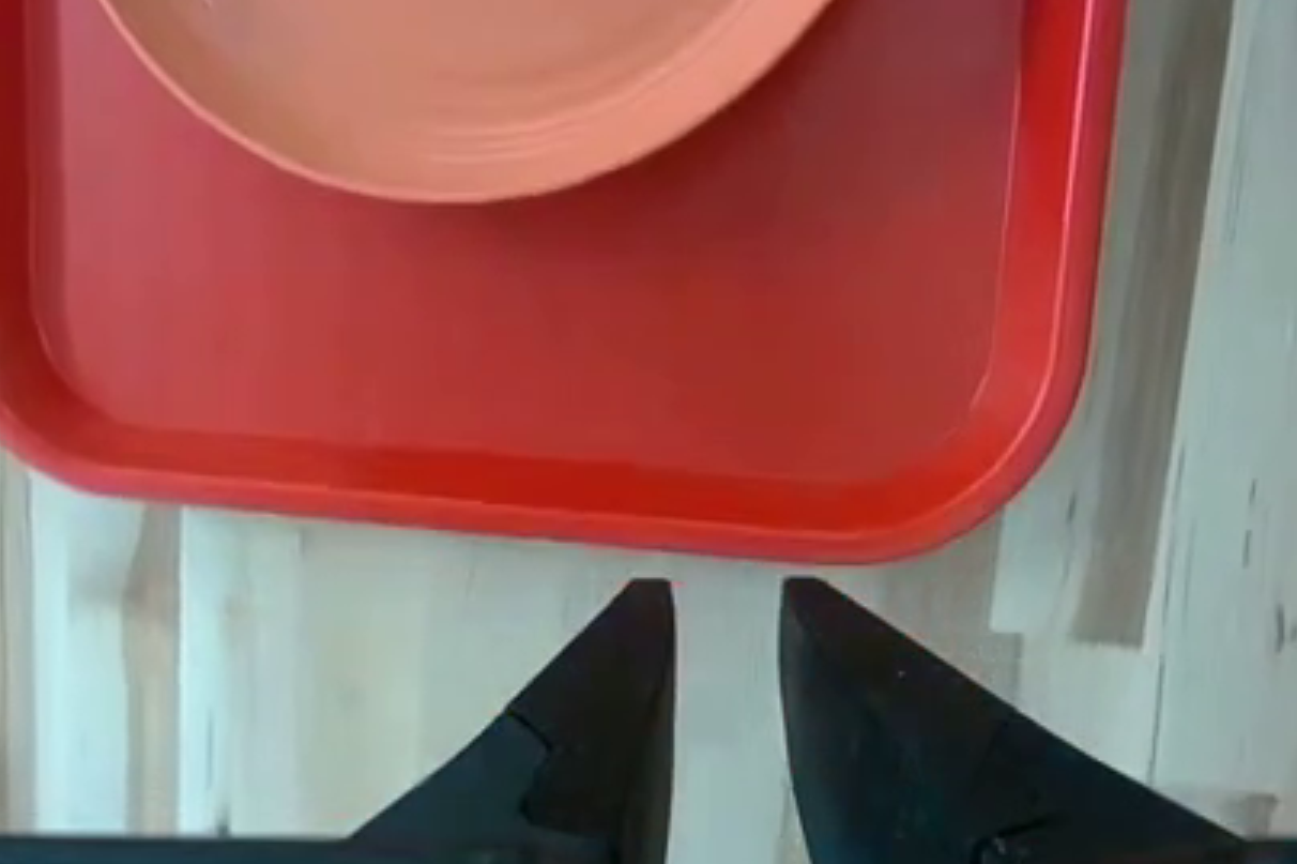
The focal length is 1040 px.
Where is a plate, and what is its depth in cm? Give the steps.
Pixel: (454, 27)
Opposite edges: (123, 32), (804, 32)
Span in the image = 804 - 123 = 681 px
Real span ~ 19.2 cm
Depth = focal length * real span / span in the image = 1040 * 19.2 / 681 = 29.3 cm
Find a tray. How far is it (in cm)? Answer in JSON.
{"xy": [733, 354], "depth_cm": 31.4}
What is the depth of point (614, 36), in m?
0.301
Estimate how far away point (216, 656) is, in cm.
35.6
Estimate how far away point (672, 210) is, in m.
0.312
